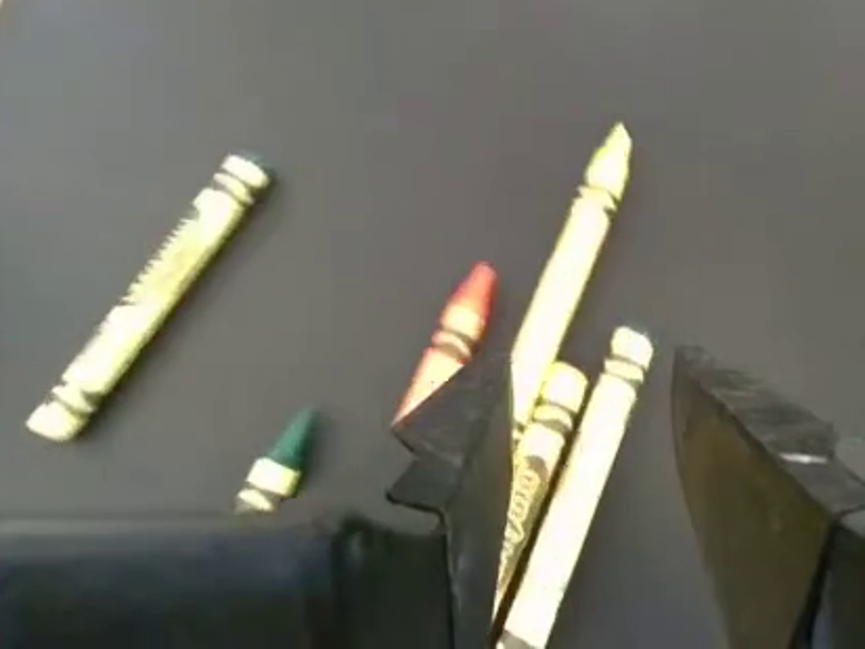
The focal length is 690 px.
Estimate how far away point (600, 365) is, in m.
0.157
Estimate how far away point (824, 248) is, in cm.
16.6
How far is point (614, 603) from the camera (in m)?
0.138
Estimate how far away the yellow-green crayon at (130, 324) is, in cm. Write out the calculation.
Physical size ≈ 7.7 cm
Endpoints: (46, 436), (254, 162)
Size in the image = √((254 - 46)² + (436 - 162)²) = 344 px
Depth = focal length × physical size / size in the image = 690 × 7.7 / 344 = 15.4 cm
